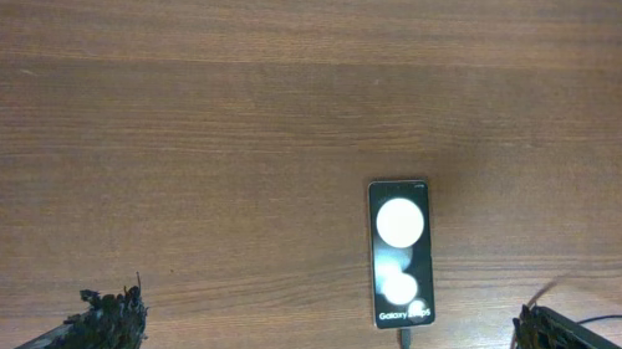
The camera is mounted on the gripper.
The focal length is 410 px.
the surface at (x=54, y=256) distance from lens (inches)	16.7
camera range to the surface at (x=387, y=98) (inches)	18.9
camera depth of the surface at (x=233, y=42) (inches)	18.5
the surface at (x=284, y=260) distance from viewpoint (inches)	17.5
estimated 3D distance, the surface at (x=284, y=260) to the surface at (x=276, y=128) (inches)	5.8
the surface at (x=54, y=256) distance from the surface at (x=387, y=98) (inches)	15.6
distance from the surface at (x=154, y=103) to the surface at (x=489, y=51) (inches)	16.0
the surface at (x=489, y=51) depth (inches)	19.7
